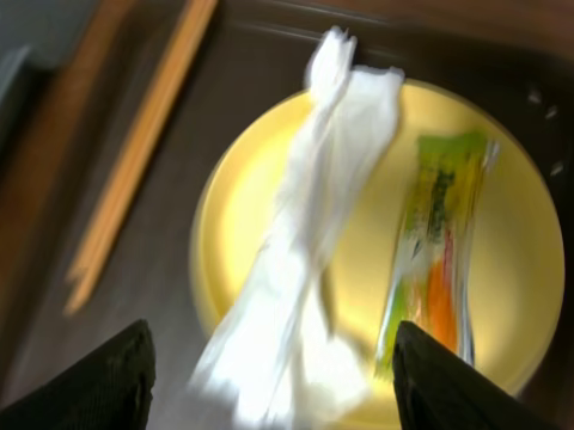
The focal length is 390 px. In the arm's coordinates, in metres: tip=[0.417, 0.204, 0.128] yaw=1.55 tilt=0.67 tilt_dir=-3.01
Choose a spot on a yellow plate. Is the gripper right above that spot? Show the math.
Yellow plate: at (518, 262)
Where the gripper would land: (293, 330)
Offset right in the picture ≈ 0.116 m
Offset up in the picture ≈ 0.034 m
Picture right, in the arm's axes = (cos(yaw), sin(yaw)) = (cos(1.55), sin(1.55)) = (0.021, 1.000)
Picture up, in the arm's axes = (-sin(yaw), cos(yaw)) = (-1.000, 0.021)
Move = offset right × picture right + offset up × picture up = 0.116 × (0.021, 1.000) + 0.034 × (-1.000, 0.021) = (-0.032, 0.117) m
Goal = tip + move = (0.417, 0.204) + (-0.032, 0.117) = (0.385, 0.321) m
Length of the move = √((-0.032)² + 0.117²) = 0.121 m
Lined up (within 0.02 m)? 0.121 ≥ 0.02, so no
